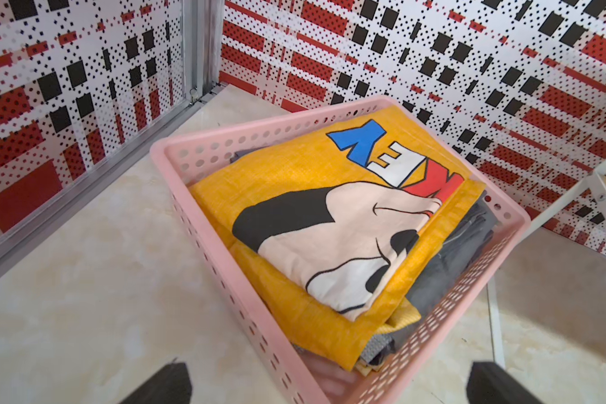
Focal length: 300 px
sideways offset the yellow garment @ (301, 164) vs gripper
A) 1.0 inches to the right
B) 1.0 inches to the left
B

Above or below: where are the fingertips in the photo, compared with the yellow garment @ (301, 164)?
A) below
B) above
A

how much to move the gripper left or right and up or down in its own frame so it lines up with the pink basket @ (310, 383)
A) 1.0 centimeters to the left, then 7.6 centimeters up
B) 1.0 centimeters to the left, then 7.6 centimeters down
B

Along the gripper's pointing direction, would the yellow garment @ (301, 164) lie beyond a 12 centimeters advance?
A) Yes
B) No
A

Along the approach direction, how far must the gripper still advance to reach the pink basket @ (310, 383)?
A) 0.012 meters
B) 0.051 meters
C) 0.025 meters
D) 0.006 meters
B

